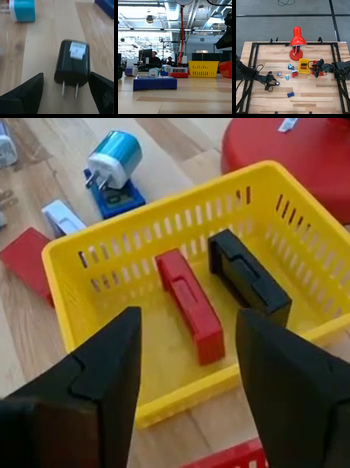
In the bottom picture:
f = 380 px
1. Could you tell me how long the black flat block near (249, 280) is in the real world (mm)?
Best guess, 65mm.
2. How far does the red flat block near (188, 304) lie from the point of view of this shot (mm)?
Somewhere near 209mm.
3. Compare the black flat block near (249, 280) with the teal round adapter near (115, 159): which one is closer to the camera?
The black flat block, I think.
4. how far is the black flat block near (249, 280) from the red flat block near (188, 304) in real life
Give it in mm.
Roughly 37mm in a straight line.
